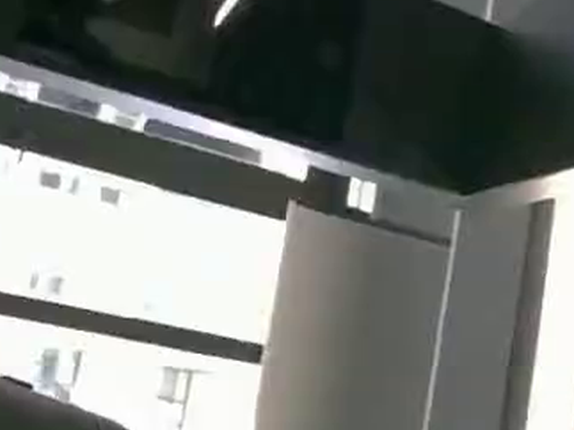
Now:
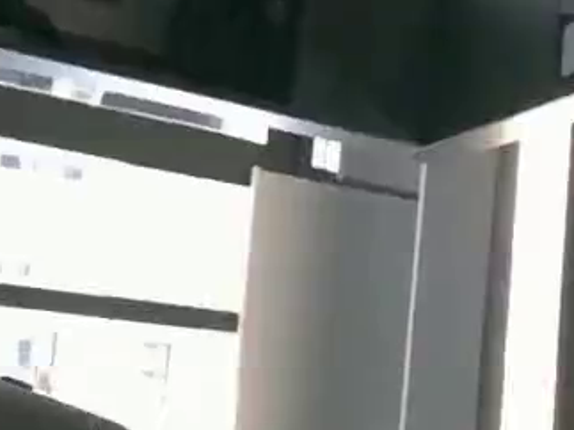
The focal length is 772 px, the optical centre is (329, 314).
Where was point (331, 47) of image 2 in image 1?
[378, 92]
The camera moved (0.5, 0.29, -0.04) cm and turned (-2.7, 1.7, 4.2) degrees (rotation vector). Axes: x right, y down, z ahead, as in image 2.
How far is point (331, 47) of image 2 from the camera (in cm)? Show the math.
Match in image 1: (378, 92)
Lens distortion: small
Corrected for the turn = (378, 92) rotated by (2.7, -1.7, -4.2) degrees = (338, 50)
Shift in x = 338 - 331 = 7 px, too small to triangulate
Estimated depth ≈ 53.7 cm
